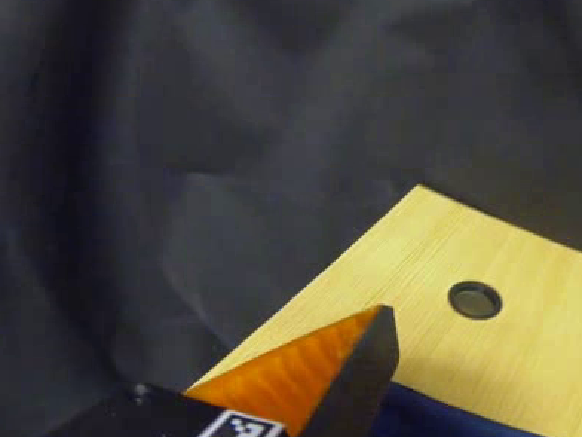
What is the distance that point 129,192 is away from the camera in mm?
704

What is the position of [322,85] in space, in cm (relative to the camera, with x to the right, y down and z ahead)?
(3.2, -17.2, 53.6)

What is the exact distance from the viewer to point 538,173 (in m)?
0.433

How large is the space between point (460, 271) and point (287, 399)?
15.89 inches

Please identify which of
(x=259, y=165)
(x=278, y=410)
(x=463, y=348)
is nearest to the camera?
(x=278, y=410)

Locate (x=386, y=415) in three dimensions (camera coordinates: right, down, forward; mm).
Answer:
(56, 176, 347)

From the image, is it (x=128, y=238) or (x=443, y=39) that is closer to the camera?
(x=443, y=39)

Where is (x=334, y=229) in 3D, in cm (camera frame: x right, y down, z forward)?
(6.0, 1.7, 66.3)

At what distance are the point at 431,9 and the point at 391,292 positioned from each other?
0.312 meters

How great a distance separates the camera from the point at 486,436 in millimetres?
322

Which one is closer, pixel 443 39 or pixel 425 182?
pixel 443 39

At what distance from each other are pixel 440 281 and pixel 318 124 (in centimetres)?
25.8

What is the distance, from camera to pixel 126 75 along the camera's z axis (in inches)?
23.24

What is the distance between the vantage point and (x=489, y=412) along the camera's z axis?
346 mm

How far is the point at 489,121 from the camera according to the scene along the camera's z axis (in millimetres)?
432

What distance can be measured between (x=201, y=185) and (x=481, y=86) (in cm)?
43.3

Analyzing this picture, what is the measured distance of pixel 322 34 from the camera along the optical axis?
0.489 m

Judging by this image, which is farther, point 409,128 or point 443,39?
point 409,128

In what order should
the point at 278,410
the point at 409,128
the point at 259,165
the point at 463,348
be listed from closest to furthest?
the point at 278,410
the point at 463,348
the point at 409,128
the point at 259,165

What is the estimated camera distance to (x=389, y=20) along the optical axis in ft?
1.417

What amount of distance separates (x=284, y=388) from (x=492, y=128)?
0.405 m

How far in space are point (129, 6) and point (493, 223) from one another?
544mm

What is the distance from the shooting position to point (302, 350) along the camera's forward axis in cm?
14.0
